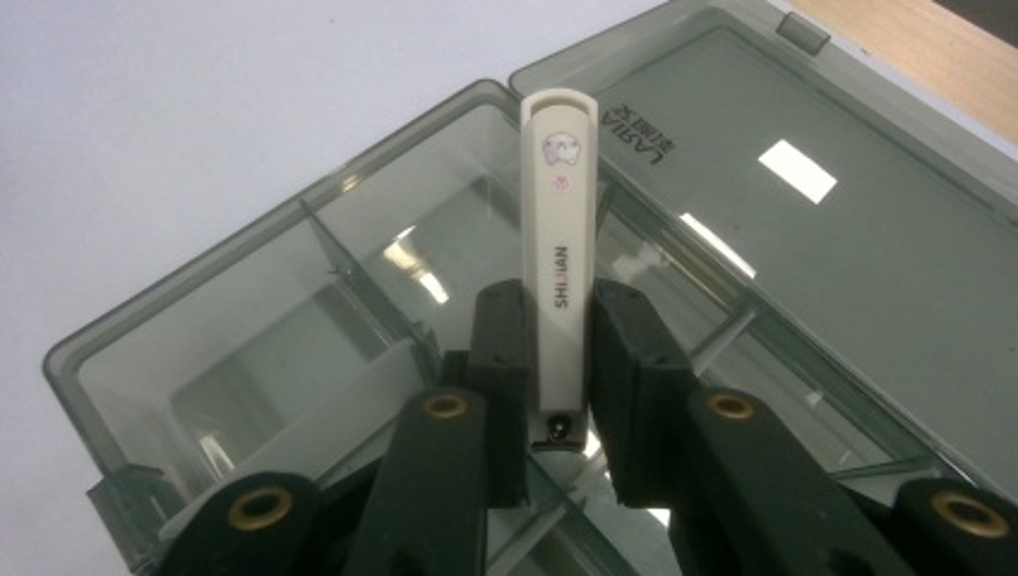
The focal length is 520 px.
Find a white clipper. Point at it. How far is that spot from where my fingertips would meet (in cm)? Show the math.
Where the fingertips would meet: at (549, 318), depth ~ 11.2 cm
White clipper: at (560, 111), depth ~ 8.4 cm
Forward = object depth - fingertip depth = 8.4 - 11.2 = -2.8 cm
Right of the fingertips ~ 0.0 cm
Down from the fingertips ~ -3.5 cm
Total distance = sqrt(forward**2 + right**2 + down**2) = sqrt((-2.8)**2 + 0.0**2 + (-3.5)**2) = 4.5 cm
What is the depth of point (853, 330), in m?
0.166
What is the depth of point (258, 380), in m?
0.150
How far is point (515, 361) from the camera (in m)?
0.073
